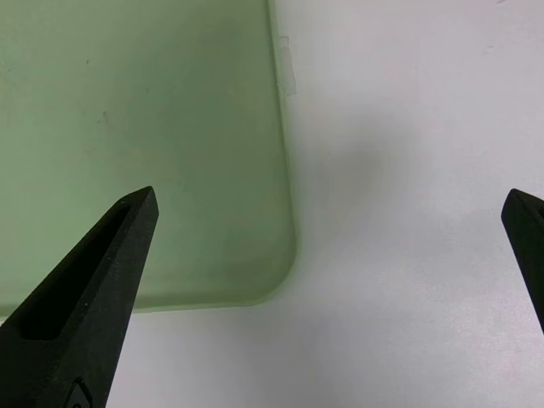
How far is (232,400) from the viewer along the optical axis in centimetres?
26.1

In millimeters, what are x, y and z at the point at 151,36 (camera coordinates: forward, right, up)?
(259, -67, 94)

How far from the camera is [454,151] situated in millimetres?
226

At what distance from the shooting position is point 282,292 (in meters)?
0.25

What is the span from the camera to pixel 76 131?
273 millimetres

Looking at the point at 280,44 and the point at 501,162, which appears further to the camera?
the point at 280,44

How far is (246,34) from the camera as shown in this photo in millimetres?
246

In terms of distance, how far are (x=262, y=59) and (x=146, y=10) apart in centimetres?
7.3

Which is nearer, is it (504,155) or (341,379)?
(504,155)

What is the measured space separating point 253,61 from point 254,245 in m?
0.10

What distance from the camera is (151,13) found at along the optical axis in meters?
0.26

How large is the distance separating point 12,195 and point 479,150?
0.27 metres

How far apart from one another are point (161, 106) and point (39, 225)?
10.8cm

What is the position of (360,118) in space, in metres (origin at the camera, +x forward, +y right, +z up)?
(0.236, 0.046, 0.045)

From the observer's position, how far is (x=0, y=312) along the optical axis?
29.2cm

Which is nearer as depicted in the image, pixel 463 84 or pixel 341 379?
pixel 463 84

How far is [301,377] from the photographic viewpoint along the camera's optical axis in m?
0.25

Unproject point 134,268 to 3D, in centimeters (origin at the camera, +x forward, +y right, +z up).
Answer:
(10.4, -3.1, -1.5)

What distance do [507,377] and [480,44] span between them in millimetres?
169

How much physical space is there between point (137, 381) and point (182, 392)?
3.0cm

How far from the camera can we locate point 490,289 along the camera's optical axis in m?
0.23
